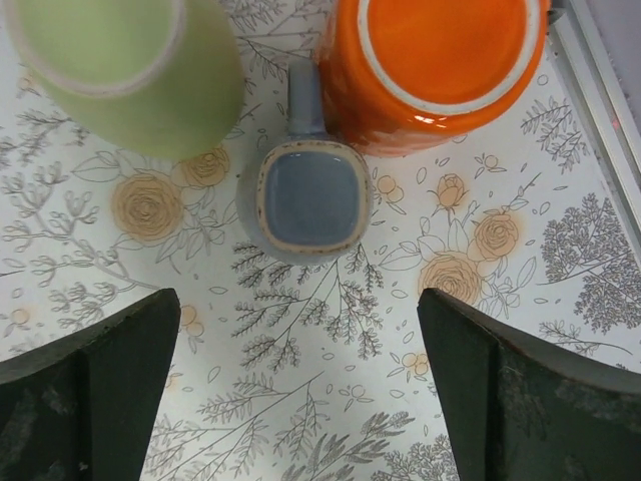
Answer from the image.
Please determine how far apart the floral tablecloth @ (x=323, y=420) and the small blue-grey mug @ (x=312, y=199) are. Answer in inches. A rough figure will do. 6 in
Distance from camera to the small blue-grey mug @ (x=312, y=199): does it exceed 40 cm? no
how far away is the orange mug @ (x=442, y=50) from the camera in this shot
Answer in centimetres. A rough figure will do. 17 cm
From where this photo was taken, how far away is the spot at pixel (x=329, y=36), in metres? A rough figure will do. 0.18 m
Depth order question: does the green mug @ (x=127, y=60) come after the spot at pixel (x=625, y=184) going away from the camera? no
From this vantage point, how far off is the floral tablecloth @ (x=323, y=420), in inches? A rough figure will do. 10 in
